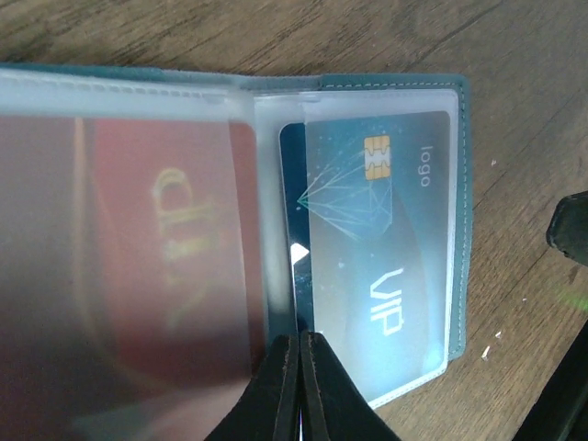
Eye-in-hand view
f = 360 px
**Question:** Which is wider when you consider the real objects, the gold chip at pixel (377, 146) or the blue card at pixel (366, 179)?
**Answer:** blue card

**Question:** the spot where the gold chip at pixel (377, 146) is: what camera-relative move (left/right, up/down, forward/back) gets the blue card at pixel (366, 179) there? I need it in centimeters. Use signs: + is right and up and forward.
**Answer:** (+0.3, +0.8, -0.1)

